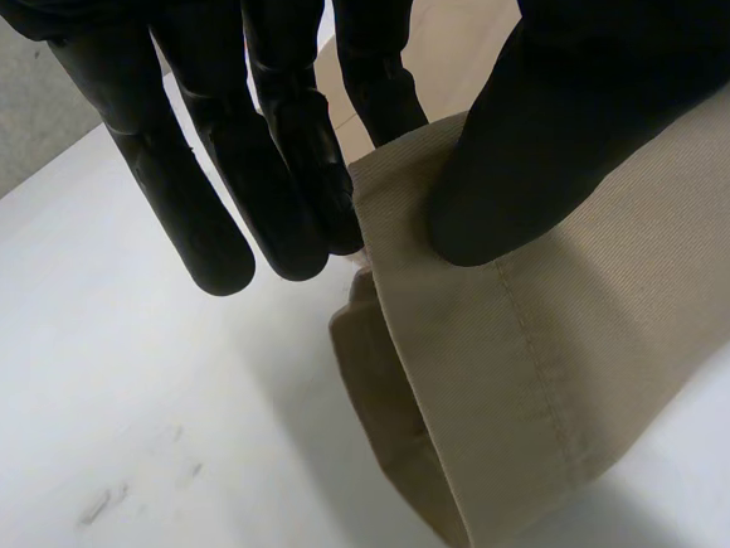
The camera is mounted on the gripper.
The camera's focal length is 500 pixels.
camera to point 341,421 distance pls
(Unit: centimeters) 19.3 centimeters.
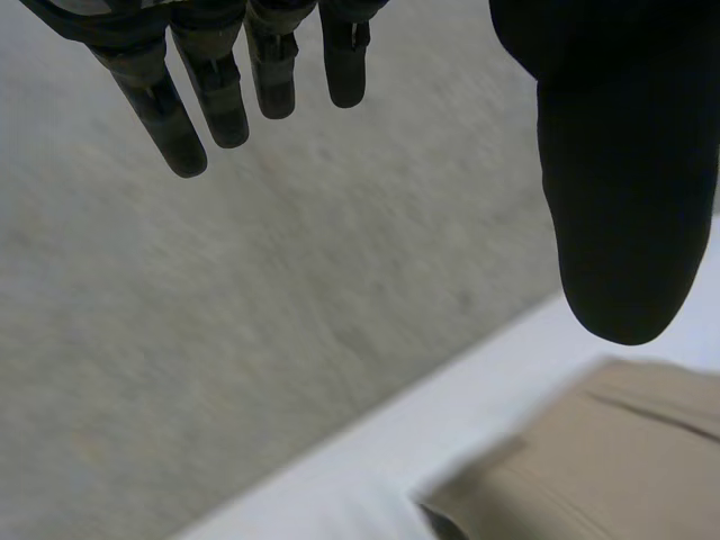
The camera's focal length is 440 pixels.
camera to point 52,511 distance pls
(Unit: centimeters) 49.5 centimeters.
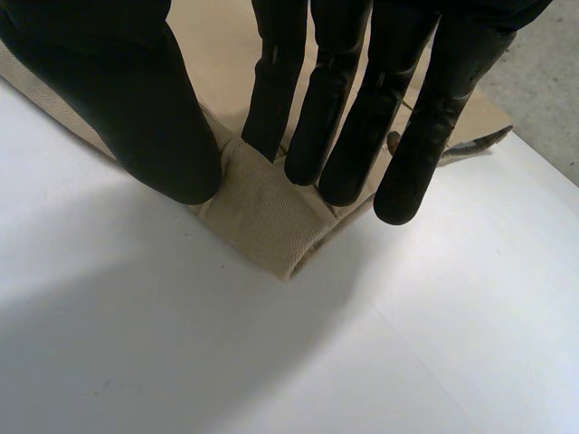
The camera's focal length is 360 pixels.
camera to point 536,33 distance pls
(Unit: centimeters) 50.9 centimeters.
